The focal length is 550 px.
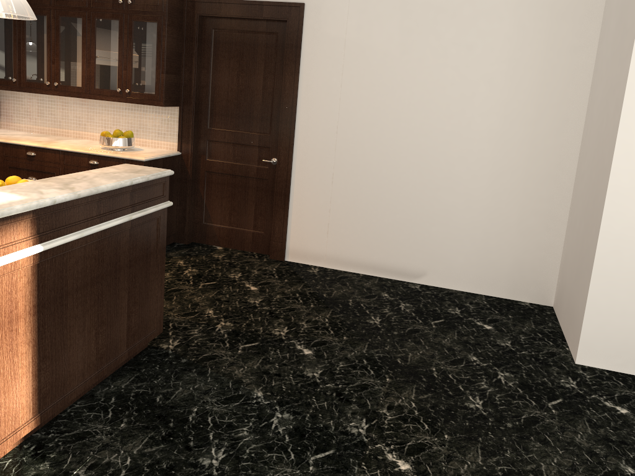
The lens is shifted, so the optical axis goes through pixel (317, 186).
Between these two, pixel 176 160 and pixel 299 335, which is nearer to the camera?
pixel 299 335

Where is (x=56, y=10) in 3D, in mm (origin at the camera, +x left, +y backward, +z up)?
(2418, -5065, 1630)

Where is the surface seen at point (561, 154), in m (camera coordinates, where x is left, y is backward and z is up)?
(-1.95, -4.37, 0.26)

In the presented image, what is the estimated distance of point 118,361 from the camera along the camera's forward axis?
289 centimetres

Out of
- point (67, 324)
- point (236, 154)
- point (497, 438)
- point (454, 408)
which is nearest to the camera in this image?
point (67, 324)

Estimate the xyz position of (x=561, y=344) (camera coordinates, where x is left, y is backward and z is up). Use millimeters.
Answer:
(-1714, -3845, -1115)

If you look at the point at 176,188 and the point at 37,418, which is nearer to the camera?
the point at 37,418

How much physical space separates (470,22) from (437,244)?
187 cm

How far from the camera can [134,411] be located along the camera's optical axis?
2.68m

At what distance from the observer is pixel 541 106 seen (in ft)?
14.3

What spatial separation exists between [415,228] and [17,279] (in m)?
3.32

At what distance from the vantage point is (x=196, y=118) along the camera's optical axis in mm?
5229

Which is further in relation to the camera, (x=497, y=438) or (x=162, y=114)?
(x=162, y=114)

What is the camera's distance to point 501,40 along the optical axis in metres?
4.36

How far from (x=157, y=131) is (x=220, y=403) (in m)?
3.17

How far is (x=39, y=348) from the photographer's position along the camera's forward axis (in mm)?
2326

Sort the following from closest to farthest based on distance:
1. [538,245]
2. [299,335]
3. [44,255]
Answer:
[44,255] < [299,335] < [538,245]

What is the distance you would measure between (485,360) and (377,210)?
1.69 m

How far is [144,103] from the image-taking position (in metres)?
4.96

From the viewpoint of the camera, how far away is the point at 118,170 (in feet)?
9.78

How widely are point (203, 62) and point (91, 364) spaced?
3209 mm

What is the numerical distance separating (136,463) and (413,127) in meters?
3.28

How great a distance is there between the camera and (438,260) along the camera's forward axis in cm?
476
